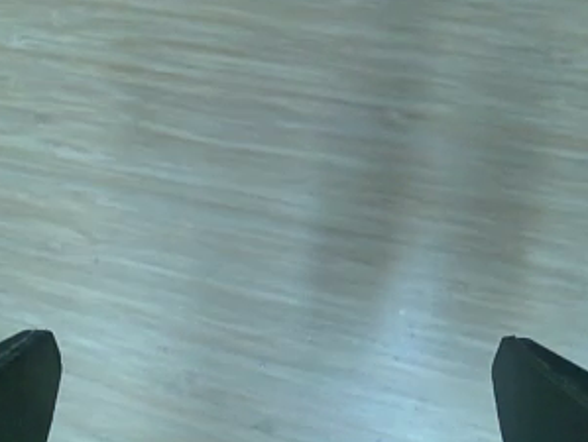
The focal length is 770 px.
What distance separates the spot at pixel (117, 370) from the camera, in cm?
Approximately 31.1 centimetres.
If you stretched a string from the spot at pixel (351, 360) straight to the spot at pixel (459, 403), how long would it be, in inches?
Roughly 1.6 inches in a straight line.
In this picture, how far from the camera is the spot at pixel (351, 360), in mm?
About 284 millimetres.
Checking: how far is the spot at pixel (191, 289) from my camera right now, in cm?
Estimated at 30.0 centimetres.
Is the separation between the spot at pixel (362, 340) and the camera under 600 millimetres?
yes
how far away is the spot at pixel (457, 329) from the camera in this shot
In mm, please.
It's roughly 273 millimetres from the lens.
